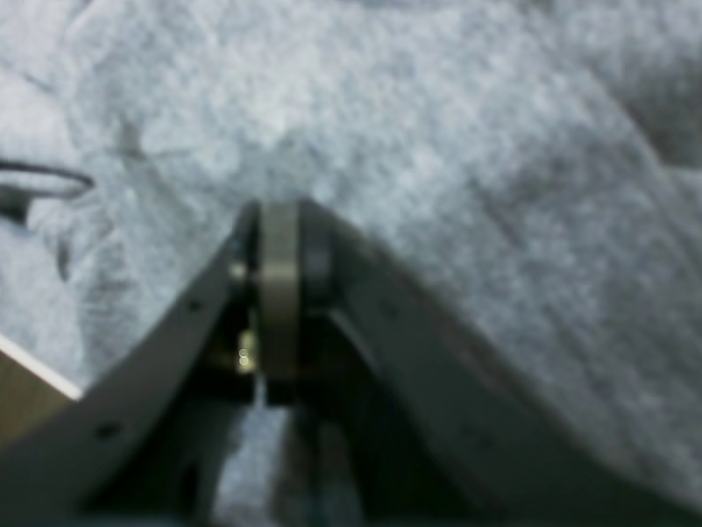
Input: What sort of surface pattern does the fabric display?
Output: The fabric has a mottled, heathered pattern of lighter and darker grey.
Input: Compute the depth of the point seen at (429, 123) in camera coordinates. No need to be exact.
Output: Around 12 centimeters.
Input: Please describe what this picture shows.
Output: A dark gripper, blurred in the foreground, is positioned over rumpled grey fabric, with a small brown area and a pale edge visible at the lower left.
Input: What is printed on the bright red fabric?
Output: The fabric is grey, with no visible print.
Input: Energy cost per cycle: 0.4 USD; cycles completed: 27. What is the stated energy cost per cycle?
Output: 0.4 USD
